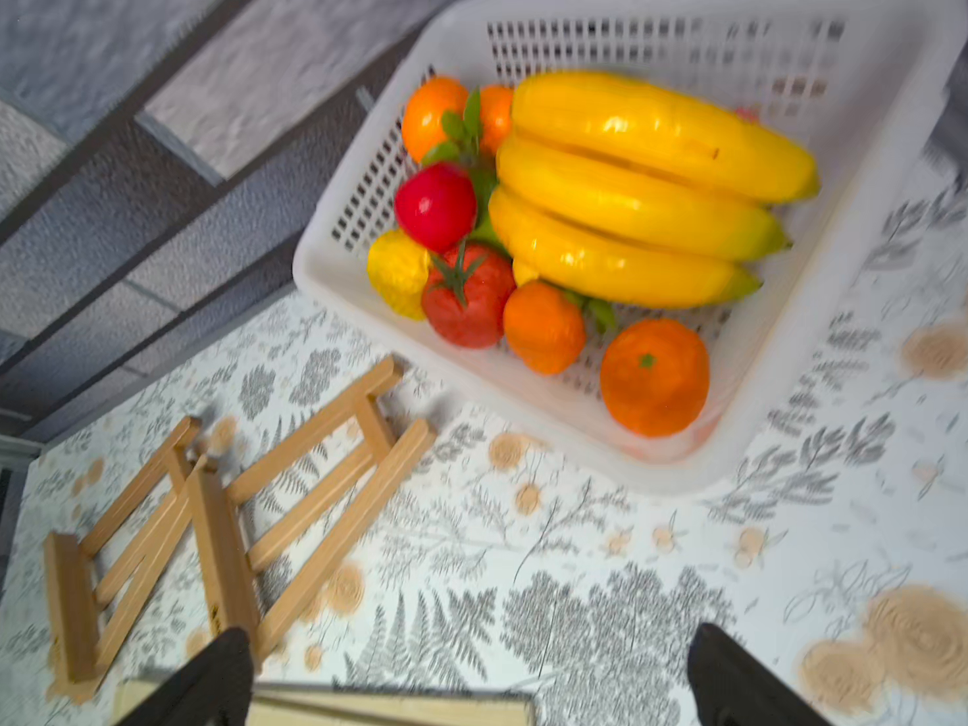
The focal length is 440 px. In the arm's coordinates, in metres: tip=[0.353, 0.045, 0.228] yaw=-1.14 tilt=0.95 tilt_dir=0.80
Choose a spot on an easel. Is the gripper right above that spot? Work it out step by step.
Easel: pixel (199, 503)
Where the gripper would land: (628, 617)
Gap right in the image: about -0.372 m
Gap up in the image: about 0.085 m
Image right, in the arm's axes = (cos(yaw), sin(yaw)) = (cos(-1.14), sin(-1.14)) = (0.418, -0.909)
Image up, in the arm's axes = (-sin(yaw), cos(yaw)) = (0.909, 0.418)
Move = gap right * image right + gap up * image up = -0.372 * (0.418, -0.909) + 0.085 * (0.909, 0.418) = (-0.078, 0.374) m
Goal = tip + move = (0.353, 0.045) + (-0.078, 0.374) = (0.275, 0.419) m
Length of the move = sqrt((-0.078)^2 + 0.374^2) = 0.382 m
Lined up (within 0.02 m)? 0.382 >= 0.02, so no
